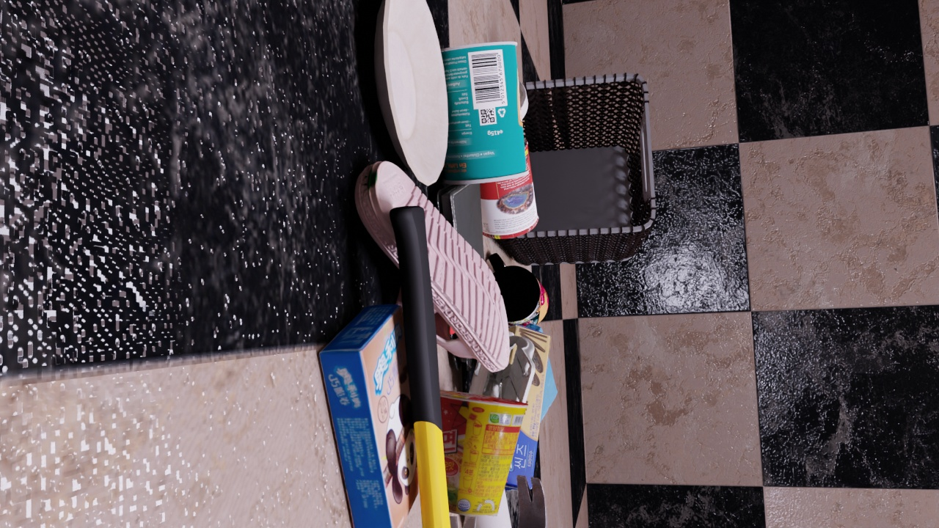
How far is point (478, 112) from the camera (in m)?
0.71
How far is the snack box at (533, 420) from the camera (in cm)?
88.0
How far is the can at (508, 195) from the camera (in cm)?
91.8
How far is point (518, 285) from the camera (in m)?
0.97
